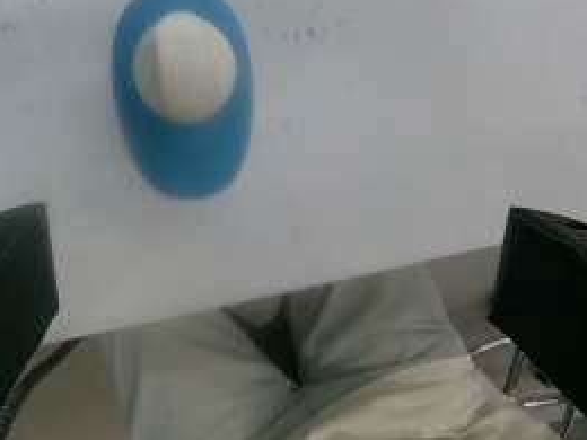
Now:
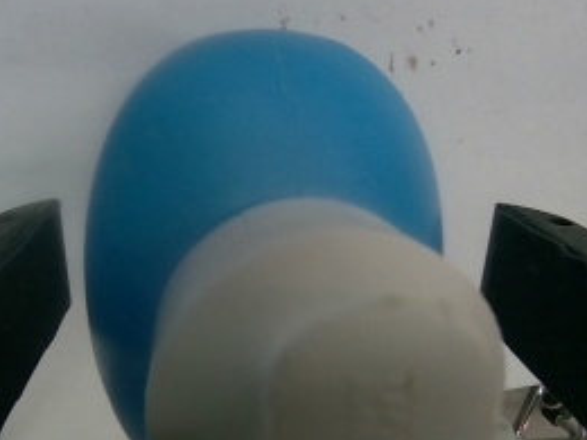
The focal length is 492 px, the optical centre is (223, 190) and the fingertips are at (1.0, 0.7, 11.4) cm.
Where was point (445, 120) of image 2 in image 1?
[338, 69]
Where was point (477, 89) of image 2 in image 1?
[357, 46]
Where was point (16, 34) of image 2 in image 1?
[53, 35]
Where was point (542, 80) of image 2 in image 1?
[401, 36]
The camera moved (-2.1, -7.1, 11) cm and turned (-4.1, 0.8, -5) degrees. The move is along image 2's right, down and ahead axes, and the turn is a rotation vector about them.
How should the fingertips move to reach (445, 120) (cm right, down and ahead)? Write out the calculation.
Same point in image 1: (338, 69)
Lens distortion: small
With the camera's turn undone = (338, 69) rotated by (4.1, -0.8, 5) degrees = (345, 42)
Shift in x = 345 - 445 = -100 px
Pixels from centre = 345 - 223 = 122 px
Depth = (focal length × move right - pixels from centre × move ahead) / shift = (492 × (-2.1) - 122 × 11) / (-100) = (-1033.2 - 1342) / (-100) = -2375.2 / (-100) = 23.8 cm
Right of the camera = (x - centre x) × depth / focal length = (445 - 223) × 23.8 / 492 = 10.7 cm
Down from the camera = (y - centre y) × depth / focal length = (120 - 190) × 23.8 / 492 = -3.4 cm
From the fingertips = (right, down, depth) - fingertips = (10.7, -3.4, 23.8) - (1.0, 0.7, 11.4) = (9.7, -4.1, 12.4) cm
Would the fingertips close on that exact spot? no
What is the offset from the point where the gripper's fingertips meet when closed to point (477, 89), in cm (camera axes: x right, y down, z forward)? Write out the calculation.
Same point in image 1: (357, 46)
Lens distortion: small
With the camera's turn undone = (357, 46) rotated by (4.1, -0.8, 5) degrees = (366, 20)
Shift in x = 366 - 477 = -111 px
Pixels from centre = 366 - 223 = 143 px
Depth = (focal length × move right - pixels from centre × move ahead) / shift = (492 × (-2.1) - 143 × 11) / (-111) = (-1033.2 - 1573) / (-111) = -2606.2 / (-111) = 23.5 cm
Right of the camera ≈ 12.3 cm
Down from the camera ≈ -4.9 cm
From the fingertips = (right, down, depth) - fingertips = (12.3, -4.9, 23.5) - (1.0, 0.7, 11.4) = (11.3, -5.6, 12.1) cm
Would the fingertips close on that exact spot? no
